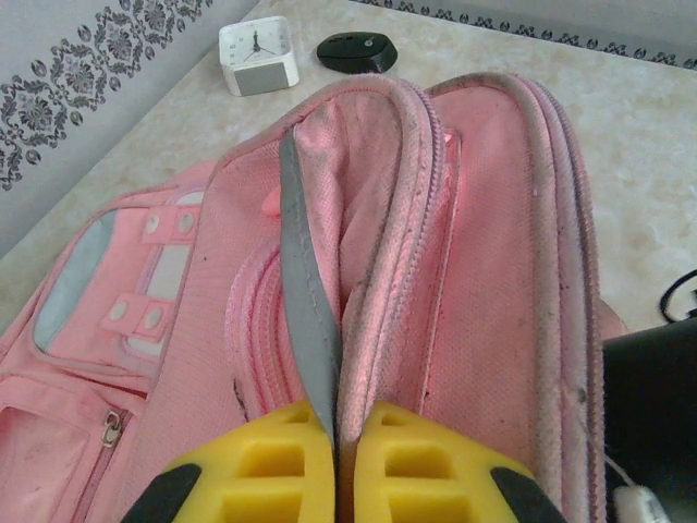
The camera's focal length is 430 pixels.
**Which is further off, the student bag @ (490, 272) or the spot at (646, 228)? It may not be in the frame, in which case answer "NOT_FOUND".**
The spot at (646, 228) is farther.

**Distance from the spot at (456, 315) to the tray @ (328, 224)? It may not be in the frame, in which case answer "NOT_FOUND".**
NOT_FOUND

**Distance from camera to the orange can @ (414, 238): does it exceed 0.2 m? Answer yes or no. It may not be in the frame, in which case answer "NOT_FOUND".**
NOT_FOUND

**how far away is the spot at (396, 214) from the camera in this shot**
Around 0.092 m.

